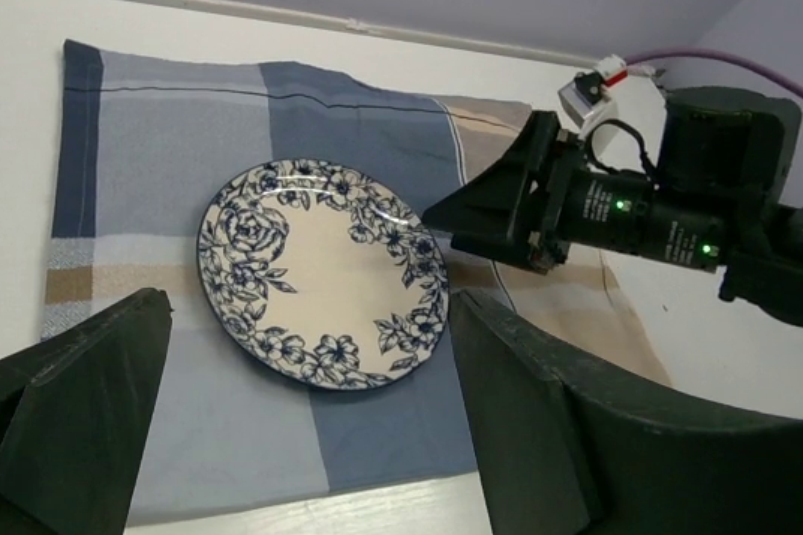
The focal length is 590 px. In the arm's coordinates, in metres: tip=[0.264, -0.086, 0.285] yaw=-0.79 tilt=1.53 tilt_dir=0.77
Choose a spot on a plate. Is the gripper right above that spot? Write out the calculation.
Plate: pixel (322, 273)
Spot straight below the gripper: (183, 510)
Offset right in the picture: about 0.087 m
Offset up in the picture: about 0.186 m
Picture right, in the arm's axes = (cos(yaw), sin(yaw)) = (cos(-0.79), sin(-0.79)) = (0.704, -0.710)
Picture up, in the arm's axes = (-sin(yaw), cos(yaw)) = (0.710, 0.704)
Move = offset right * picture right + offset up * picture up = 0.087 * (0.704, -0.710) + 0.186 * (0.710, 0.704) = (0.193, 0.069) m
New position = tip + move = (0.264, -0.086) + (0.193, 0.069) = (0.457, -0.017) m
Length of the move = sqrt(0.193^2 + 0.069^2) = 0.205 m
Lined up (within 0.02 m)? 0.205 >= 0.02, so no
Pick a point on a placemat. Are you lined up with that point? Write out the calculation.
Placemat: pixel (156, 131)
Spot straight below the gripper: (183, 510)
Offset right in the picture: about -0.069 m
Offset up in the picture: about 0.300 m
Picture right, in the arm's axes = (cos(yaw), sin(yaw)) = (cos(-0.79), sin(-0.79)) = (0.704, -0.710)
Picture up, in the arm's axes = (-sin(yaw), cos(yaw)) = (0.710, 0.704)
Move = offset right * picture right + offset up * picture up = -0.069 * (0.704, -0.710) + 0.300 * (0.710, 0.704) = (0.164, 0.260) m
New position = tip + move = (0.264, -0.086) + (0.164, 0.260) = (0.428, 0.174) m
Length of the move = sqrt(0.164^2 + 0.260^2) = 0.307 m
Lined up (within 0.02 m)? 0.307 >= 0.02, so no
